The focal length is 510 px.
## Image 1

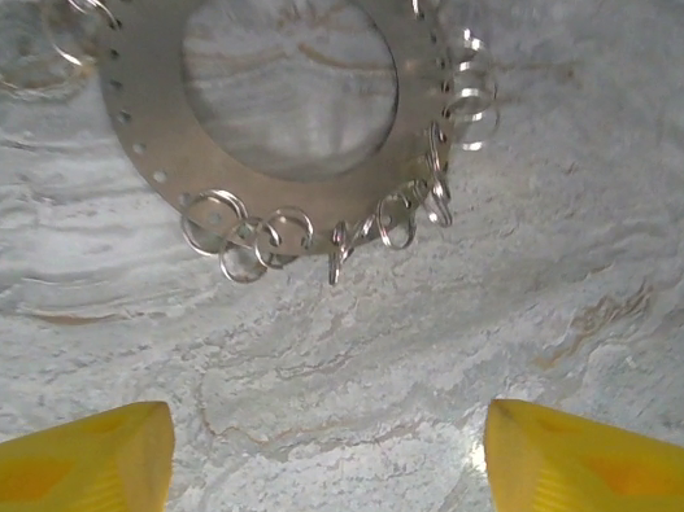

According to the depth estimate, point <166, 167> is 16.9 centimetres from the camera.
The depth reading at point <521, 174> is 22.6 centimetres.
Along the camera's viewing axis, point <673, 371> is 24.2 centimetres out.
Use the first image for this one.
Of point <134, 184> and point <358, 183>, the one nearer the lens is point <134, 184>.
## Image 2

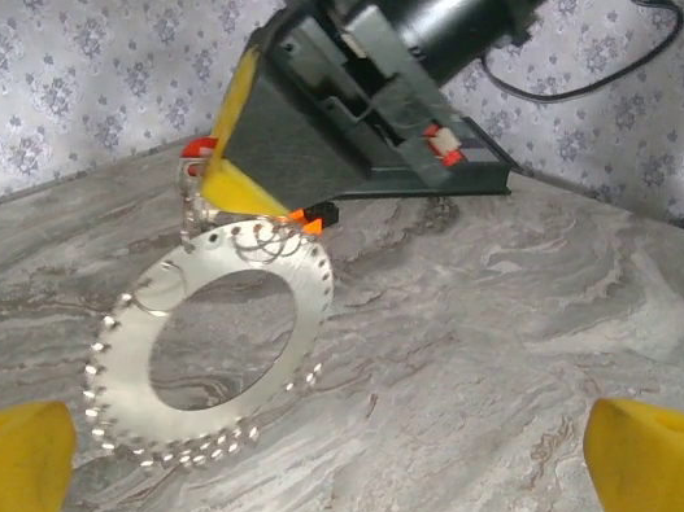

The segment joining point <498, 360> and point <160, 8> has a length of 63.6 centimetres.
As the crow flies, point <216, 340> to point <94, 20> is 47.5 centimetres.
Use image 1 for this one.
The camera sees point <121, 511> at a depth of 7.2 centimetres.
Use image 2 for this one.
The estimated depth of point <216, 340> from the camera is 42.8 centimetres.
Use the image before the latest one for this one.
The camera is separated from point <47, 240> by 15.5 centimetres.
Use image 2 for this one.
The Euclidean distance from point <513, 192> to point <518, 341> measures 29.0 centimetres.
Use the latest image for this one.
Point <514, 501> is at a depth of 32.9 centimetres.
